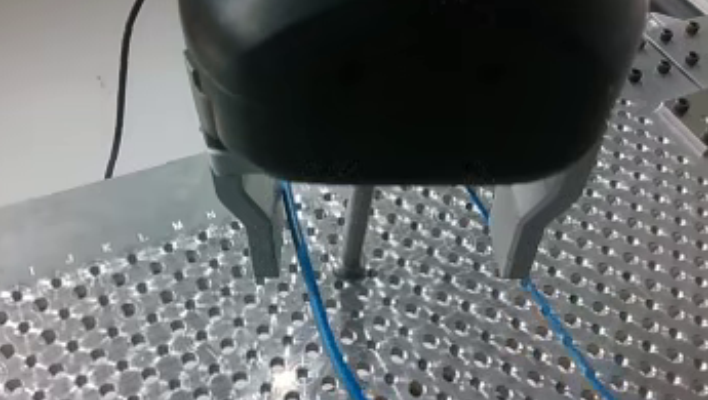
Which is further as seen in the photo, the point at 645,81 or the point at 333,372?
the point at 645,81

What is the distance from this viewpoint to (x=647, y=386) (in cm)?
32.8

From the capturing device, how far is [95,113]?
130.2 cm

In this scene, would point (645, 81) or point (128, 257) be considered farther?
point (645, 81)

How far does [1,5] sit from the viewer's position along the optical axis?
1.493m

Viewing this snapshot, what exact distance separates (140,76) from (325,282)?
3.689ft

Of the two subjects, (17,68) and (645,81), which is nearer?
(645,81)

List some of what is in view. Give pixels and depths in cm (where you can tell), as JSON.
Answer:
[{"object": "cable", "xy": [315, 292]}, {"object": "thin upright post", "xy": [356, 232], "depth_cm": 32.3}]

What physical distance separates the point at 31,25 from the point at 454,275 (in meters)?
1.428

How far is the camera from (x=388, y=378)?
320 millimetres

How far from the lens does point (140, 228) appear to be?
0.359 metres

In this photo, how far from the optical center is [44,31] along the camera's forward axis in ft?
4.739

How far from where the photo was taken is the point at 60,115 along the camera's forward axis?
1292 mm

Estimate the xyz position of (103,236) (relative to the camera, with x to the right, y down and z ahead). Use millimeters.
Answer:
(-142, 21, 353)

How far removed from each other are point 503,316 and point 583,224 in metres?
0.093

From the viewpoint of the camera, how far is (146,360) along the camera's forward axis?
311mm

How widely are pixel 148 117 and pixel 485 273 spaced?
41.22 inches

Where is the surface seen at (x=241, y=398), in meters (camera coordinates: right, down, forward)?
(-0.056, 0.098, 0.304)
